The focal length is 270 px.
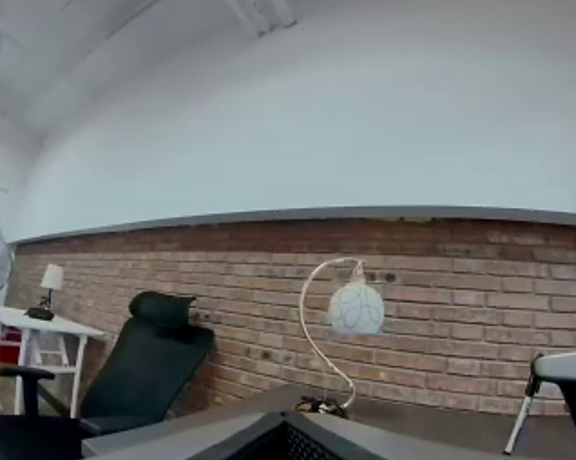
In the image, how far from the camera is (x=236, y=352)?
43.25 inches

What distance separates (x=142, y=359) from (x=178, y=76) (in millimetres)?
1999

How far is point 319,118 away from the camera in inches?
48.41

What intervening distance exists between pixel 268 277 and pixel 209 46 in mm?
1912

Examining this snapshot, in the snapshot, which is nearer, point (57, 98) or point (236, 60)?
point (236, 60)

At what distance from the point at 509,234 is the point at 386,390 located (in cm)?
73.5

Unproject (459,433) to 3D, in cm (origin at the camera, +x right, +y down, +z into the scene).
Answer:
(43.6, 49.0, 50.2)

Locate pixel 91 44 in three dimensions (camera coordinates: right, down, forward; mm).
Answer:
(-1815, -1835, 2060)

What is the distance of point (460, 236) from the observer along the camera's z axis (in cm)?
94.0

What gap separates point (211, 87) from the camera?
1682 millimetres

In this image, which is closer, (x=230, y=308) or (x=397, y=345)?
(x=397, y=345)

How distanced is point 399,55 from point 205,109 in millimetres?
1113

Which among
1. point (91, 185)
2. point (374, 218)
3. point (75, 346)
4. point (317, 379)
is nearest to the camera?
point (317, 379)

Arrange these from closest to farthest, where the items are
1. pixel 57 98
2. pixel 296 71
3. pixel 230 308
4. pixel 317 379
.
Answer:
1. pixel 317 379
2. pixel 230 308
3. pixel 296 71
4. pixel 57 98

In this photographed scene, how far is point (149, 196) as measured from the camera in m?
1.519

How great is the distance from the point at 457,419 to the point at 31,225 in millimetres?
3817

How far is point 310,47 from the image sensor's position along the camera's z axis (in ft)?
4.792

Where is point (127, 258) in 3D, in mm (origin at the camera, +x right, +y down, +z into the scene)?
(-1036, 159, 1609)

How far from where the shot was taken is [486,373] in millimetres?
731

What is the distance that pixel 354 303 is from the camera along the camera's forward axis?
592mm

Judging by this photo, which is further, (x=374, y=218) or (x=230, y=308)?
(x=230, y=308)

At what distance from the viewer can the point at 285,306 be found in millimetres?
1097

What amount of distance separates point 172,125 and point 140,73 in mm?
1268
